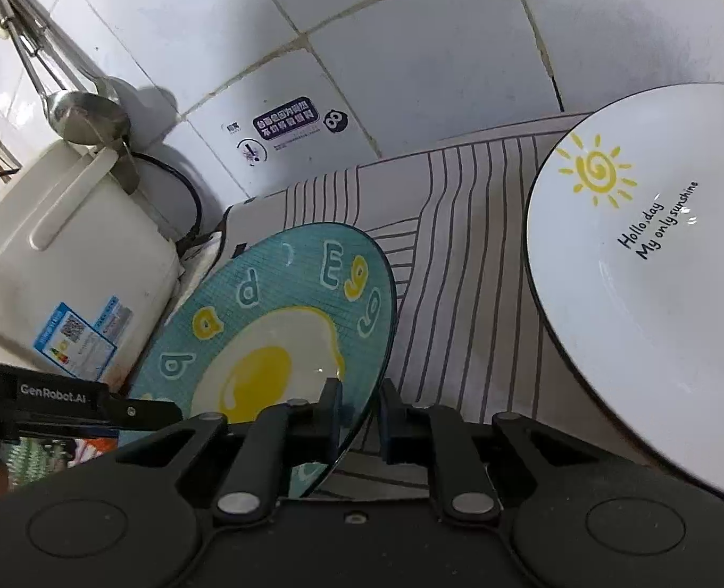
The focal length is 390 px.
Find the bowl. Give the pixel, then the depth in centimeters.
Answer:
(680,304), 12.2 centimeters

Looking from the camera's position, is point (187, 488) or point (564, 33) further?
point (564, 33)

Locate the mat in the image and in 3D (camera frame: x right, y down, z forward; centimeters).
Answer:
[467, 262], at (5.7, -1.7, 20.8)

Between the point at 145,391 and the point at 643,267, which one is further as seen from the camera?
the point at 145,391

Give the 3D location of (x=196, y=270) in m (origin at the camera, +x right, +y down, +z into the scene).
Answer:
(-0.158, -0.023, 0.354)

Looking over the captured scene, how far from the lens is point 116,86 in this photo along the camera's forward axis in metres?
0.282

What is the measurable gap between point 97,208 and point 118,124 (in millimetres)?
72

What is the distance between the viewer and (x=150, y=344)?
1.011 feet

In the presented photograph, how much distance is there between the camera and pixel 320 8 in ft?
0.694

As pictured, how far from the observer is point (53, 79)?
0.243 metres

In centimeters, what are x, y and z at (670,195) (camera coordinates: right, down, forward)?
(14.4, -4.6, 14.0)

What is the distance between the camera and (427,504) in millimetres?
58

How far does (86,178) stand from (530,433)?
0.334 metres

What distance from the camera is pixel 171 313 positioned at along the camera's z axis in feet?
1.064

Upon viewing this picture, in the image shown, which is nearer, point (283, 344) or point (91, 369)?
point (283, 344)

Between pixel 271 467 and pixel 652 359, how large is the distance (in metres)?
0.135

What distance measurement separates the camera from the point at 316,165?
1.057ft

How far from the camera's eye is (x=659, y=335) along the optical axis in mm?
123

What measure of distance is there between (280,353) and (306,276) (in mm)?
44
